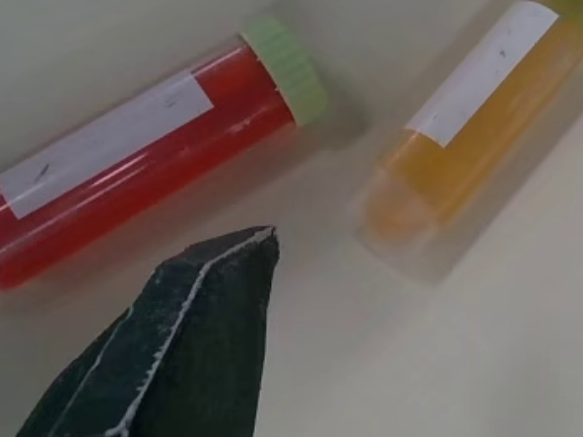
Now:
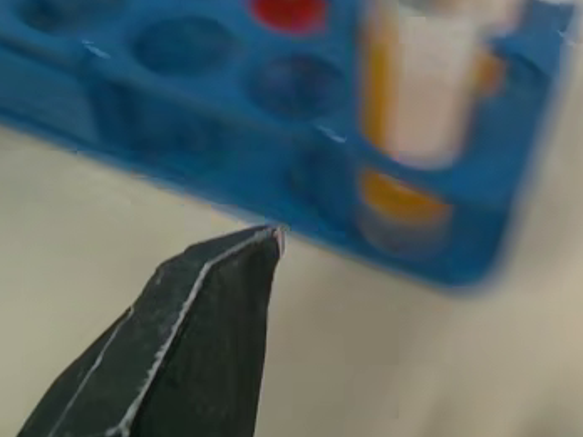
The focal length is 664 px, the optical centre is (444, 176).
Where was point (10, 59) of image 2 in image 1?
out of view
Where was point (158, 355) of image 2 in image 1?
on the gripper
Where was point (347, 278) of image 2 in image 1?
out of view
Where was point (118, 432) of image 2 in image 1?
on the gripper
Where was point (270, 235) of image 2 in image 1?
on the gripper
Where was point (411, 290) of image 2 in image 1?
out of view
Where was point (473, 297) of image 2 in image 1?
out of view
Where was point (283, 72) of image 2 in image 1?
out of view
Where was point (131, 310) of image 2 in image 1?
on the gripper
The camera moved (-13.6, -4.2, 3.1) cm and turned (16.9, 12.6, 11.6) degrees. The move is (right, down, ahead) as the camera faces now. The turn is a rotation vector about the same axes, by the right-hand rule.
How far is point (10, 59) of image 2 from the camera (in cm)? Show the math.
Match in image 1: out of view, so can't triangulate
Depth by eye ≈ 18.8 cm
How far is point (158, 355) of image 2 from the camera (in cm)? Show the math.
Match in image 1: it moves with the camera, so can't triangulate
Depth by eye ≈ 6.3 cm
